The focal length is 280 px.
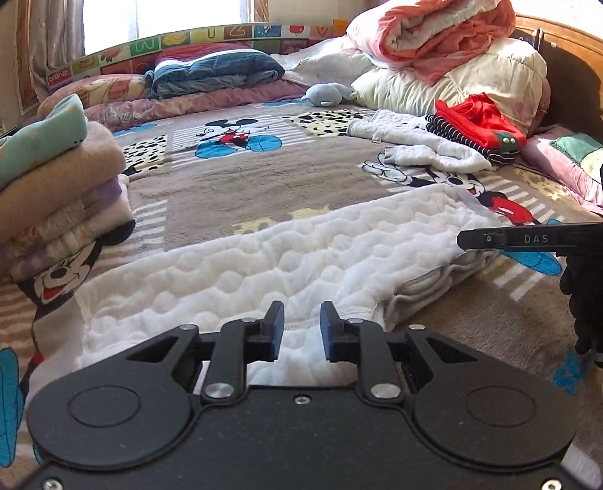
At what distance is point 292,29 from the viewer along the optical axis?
127.1 centimetres

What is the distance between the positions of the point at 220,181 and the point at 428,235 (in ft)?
0.969

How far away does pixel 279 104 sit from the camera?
931 mm

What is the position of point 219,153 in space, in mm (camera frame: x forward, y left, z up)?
(510, 161, 175)

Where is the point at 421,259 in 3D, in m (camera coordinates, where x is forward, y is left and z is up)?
(0.223, -0.100, -0.014)

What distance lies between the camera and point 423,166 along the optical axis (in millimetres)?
453

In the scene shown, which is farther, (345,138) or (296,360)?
(345,138)

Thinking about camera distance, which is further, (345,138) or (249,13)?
(249,13)

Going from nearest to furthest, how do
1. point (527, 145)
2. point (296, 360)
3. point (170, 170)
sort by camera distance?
1. point (296, 360)
2. point (170, 170)
3. point (527, 145)

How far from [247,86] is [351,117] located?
0.532 m

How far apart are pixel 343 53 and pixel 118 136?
3.097 feet

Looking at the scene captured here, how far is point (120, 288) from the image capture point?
0.193 metres

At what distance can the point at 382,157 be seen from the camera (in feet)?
1.598

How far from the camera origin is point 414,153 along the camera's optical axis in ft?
1.489

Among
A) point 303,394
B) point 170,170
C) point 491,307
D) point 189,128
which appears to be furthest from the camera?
point 189,128

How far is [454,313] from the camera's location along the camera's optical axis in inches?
8.17

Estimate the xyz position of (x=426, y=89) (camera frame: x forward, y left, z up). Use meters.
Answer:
(0.680, -0.364, 0.454)

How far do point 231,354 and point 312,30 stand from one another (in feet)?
5.874

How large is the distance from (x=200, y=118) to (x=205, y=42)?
0.751 metres

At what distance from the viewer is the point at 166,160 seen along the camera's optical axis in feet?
1.648

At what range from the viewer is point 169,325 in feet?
0.571

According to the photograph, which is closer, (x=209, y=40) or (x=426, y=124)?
(x=426, y=124)

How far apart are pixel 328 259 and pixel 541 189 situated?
1.802 ft
